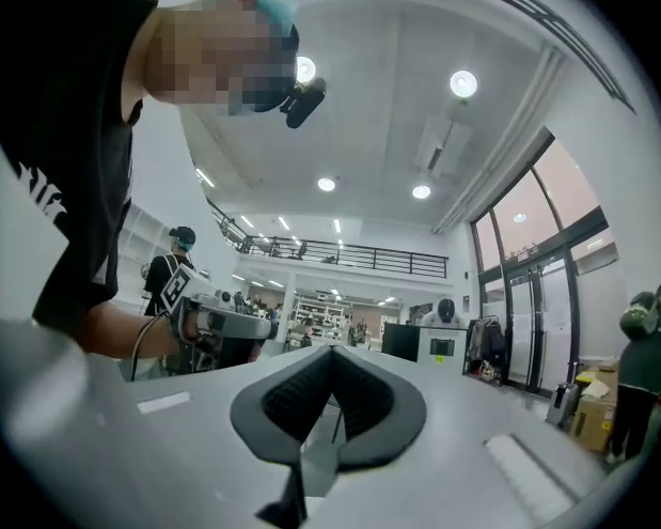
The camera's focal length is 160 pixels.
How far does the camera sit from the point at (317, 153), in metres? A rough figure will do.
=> 4.24
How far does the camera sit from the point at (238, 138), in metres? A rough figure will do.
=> 3.87
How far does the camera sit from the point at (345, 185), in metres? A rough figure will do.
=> 5.19
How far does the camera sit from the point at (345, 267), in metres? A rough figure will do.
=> 4.94
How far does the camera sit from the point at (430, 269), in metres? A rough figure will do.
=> 4.87
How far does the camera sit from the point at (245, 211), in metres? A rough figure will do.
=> 6.76
